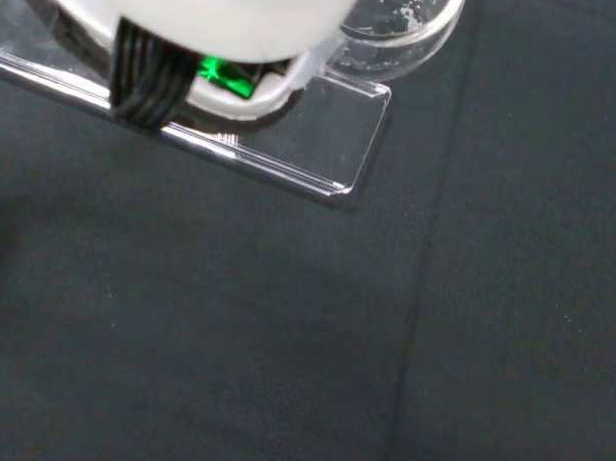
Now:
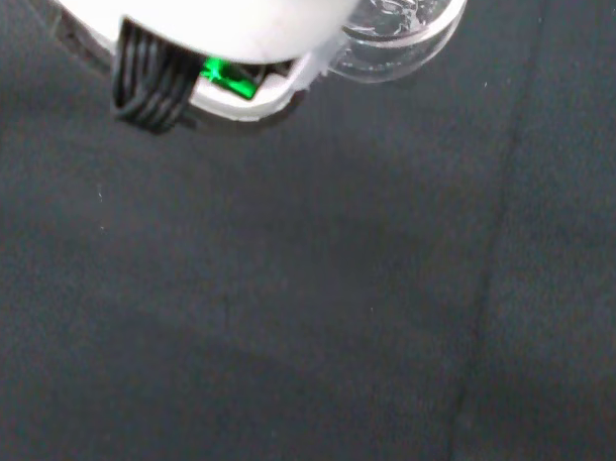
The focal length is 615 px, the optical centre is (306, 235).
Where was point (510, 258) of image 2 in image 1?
[422, 356]
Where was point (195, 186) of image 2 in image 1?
[187, 290]
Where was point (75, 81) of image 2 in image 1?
[83, 192]
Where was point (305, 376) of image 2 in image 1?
[276, 448]
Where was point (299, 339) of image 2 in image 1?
[271, 419]
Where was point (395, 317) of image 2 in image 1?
[341, 401]
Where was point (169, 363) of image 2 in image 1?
[173, 438]
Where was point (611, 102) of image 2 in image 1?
[493, 234]
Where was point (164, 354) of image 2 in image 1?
[169, 431]
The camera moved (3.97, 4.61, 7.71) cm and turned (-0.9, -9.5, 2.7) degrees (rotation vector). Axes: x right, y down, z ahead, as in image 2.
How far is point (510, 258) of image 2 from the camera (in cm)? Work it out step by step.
Same point in image 1: (422, 356)
Lens distortion: small
Corrected for the turn = (422, 356) rotated by (0.9, 9.5, -2.7) degrees = (537, 343)
Parallax in y = 343 - 258 = 85 px
Pixels from centre = 343 - 235 = 108 px
Depth = (focal length * move down - pixels from centre * move ahead) / parallax = (615 * 4.61 - 108 * 7.71) / 85 = (2835.15 - 832.68) / 85 = 2002.47 / 85 = 23.6 cm
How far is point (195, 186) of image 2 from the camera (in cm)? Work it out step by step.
Same point in image 1: (187, 290)
Lens distortion: small
Corrected for the turn = (187, 290) rotated by (0.9, 9.5, -2.7) degrees = (293, 282)
Parallax in x = 293 - 195 = 98 px
Pixels from centre = 293 - 306 = -13 px
Depth = (focal length * move right - pixels from centre * move ahead) / parallax = (615 * 3.97 - (-13) * 7.71) / 98 = (2441.55 - (-100.23)) / 98 = 2541.78 / 98 = 25.9 cm
